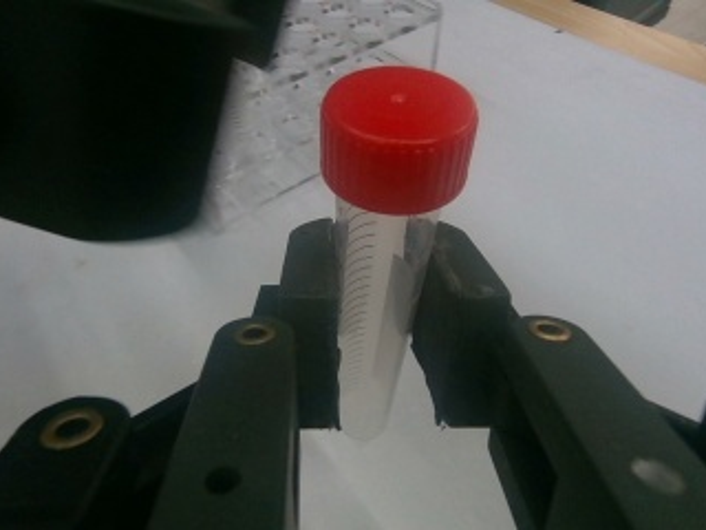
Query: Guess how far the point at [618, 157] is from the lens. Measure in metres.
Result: Maybe 0.286m.
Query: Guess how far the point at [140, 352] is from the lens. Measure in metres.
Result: Maybe 0.208m.
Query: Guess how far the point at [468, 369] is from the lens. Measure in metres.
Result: Maybe 0.080m.
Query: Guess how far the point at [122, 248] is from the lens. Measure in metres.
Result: Maybe 0.247m.
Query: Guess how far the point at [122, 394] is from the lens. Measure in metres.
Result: Maybe 0.196m.
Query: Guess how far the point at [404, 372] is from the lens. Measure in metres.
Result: Maybe 0.202m.
